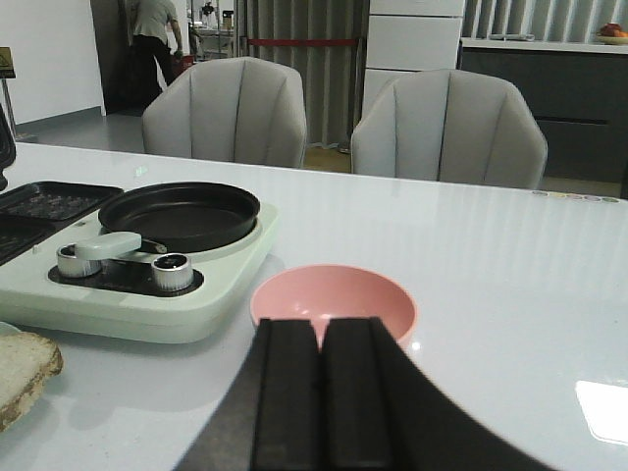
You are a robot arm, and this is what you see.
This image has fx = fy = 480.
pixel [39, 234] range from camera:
19.4 inches
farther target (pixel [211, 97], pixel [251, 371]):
pixel [211, 97]
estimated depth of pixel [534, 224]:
27.6 inches
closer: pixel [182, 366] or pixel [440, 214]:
pixel [182, 366]
